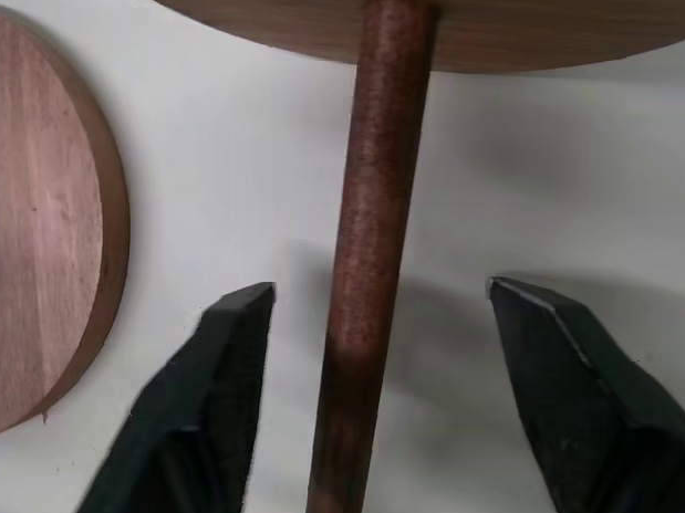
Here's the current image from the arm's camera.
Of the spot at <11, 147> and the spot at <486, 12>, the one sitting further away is the spot at <11, 147>.
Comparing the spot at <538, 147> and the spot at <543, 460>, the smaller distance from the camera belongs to the spot at <543, 460>.
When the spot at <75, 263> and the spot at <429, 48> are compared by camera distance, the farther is the spot at <75, 263>.
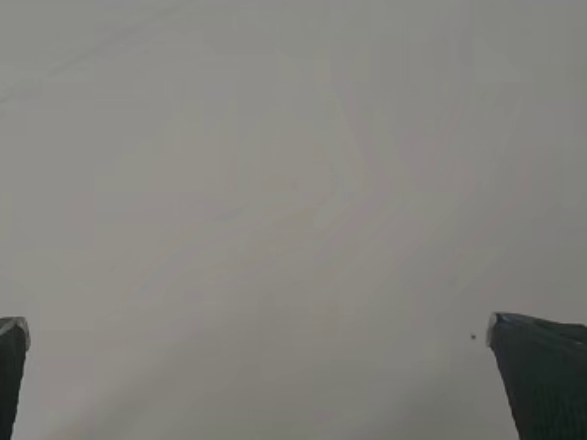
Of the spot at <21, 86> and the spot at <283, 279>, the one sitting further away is the spot at <21, 86>.
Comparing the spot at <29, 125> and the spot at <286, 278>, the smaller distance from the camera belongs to the spot at <286, 278>.
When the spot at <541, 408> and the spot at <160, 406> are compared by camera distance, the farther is the spot at <160, 406>.
